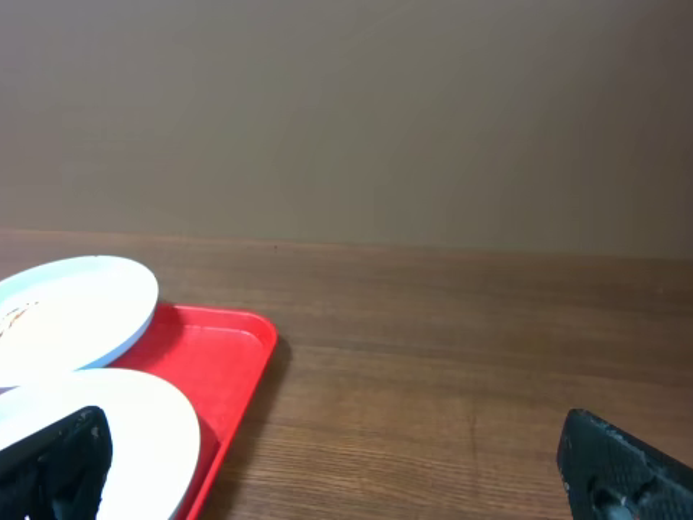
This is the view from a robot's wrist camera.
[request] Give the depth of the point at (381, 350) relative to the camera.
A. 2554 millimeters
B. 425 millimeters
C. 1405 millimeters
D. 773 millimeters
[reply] B.
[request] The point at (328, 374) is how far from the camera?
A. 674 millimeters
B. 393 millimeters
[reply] B.
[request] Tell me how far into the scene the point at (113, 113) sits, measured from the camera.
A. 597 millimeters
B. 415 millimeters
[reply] A.
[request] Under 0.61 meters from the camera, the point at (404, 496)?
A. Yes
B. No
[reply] A.
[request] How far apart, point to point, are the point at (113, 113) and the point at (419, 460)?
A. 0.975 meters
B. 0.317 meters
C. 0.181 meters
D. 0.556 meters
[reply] D.
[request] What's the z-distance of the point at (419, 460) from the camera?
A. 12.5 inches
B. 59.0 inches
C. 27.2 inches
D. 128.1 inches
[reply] A.
